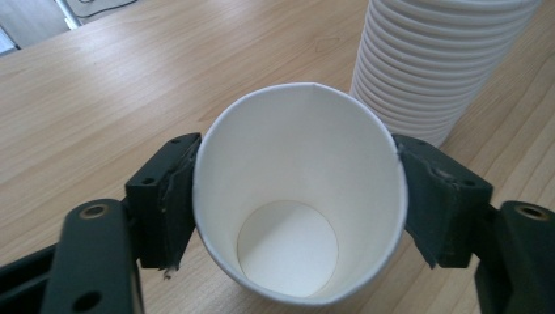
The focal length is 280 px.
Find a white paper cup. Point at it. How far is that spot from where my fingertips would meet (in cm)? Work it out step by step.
Where the fingertips would meet: pixel (303, 173), depth ≈ 11.2 cm
White paper cup: pixel (299, 190), depth ≈ 14.8 cm
Forward = object depth − fingertip depth = 14.8 − 11.2 = 3.6 cm
Right of the fingertips ≈ 0.1 cm
Down from the fingertips ≈ 1.1 cm
Distance = √(forward² + right² + down²) = √(3.6² + 0.1² + 1.1²) = 3.8 cm
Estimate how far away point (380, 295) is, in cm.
13.8
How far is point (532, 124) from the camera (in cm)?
19.8
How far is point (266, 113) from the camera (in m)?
0.109
